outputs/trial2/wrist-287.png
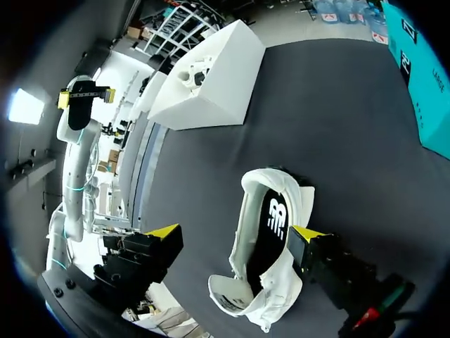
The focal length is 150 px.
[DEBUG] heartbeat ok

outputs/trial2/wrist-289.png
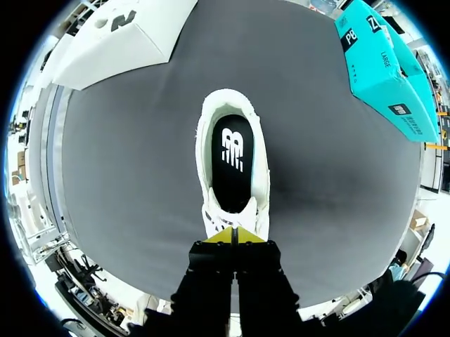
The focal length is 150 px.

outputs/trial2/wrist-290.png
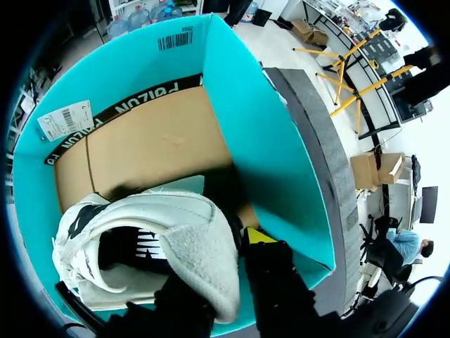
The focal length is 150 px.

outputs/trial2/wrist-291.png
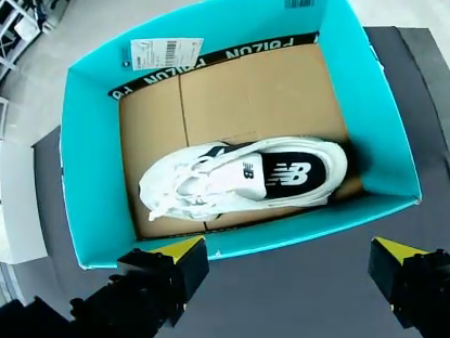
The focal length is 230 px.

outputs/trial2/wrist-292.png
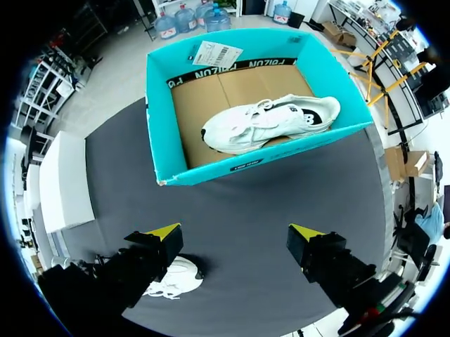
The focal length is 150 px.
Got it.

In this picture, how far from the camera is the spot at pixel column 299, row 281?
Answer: Approximately 306mm.
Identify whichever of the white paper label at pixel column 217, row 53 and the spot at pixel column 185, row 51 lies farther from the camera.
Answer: The white paper label at pixel column 217, row 53.
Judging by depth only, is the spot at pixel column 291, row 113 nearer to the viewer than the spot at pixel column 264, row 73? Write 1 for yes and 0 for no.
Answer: 1
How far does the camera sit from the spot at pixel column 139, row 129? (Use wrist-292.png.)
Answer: Approximately 335mm.
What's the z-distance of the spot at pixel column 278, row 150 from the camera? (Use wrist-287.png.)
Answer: Approximately 270mm.
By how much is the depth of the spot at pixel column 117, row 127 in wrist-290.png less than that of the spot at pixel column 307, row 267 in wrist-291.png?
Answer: 129mm.
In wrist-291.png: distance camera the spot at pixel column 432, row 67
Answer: Approximately 278mm.
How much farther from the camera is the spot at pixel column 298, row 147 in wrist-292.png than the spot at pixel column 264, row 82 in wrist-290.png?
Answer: 152mm.
